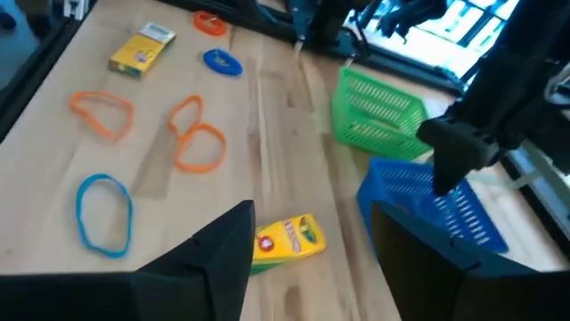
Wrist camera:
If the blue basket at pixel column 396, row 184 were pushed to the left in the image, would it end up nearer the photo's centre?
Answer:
yes
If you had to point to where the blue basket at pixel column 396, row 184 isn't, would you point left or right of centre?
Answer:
left
